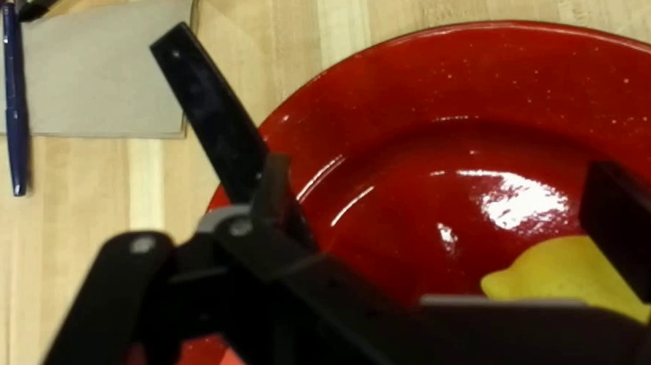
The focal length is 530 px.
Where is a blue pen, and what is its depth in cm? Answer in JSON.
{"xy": [15, 97], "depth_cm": 36.0}
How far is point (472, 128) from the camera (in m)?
0.201
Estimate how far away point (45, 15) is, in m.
0.374
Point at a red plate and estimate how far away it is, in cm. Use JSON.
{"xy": [443, 135], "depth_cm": 20.8}
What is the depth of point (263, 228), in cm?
11.4
